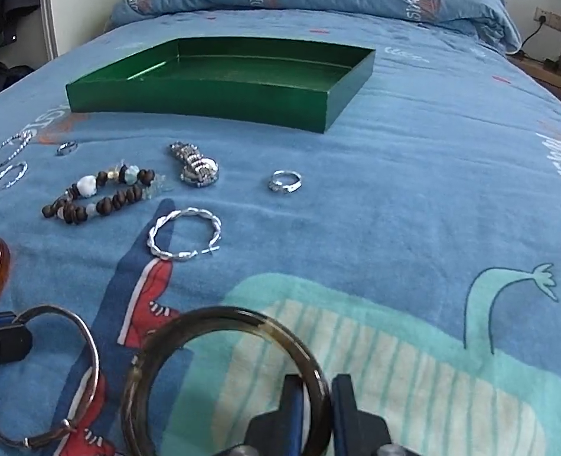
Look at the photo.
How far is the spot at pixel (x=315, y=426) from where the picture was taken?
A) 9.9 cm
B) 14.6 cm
A)
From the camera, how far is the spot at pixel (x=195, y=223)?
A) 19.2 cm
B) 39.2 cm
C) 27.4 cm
A)
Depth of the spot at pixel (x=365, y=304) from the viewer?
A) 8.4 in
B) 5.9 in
B)
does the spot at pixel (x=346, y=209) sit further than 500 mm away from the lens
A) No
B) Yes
A)
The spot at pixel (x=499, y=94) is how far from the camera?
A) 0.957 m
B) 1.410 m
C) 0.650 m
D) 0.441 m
D)
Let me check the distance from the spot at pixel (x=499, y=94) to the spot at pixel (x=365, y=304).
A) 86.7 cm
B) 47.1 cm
B)
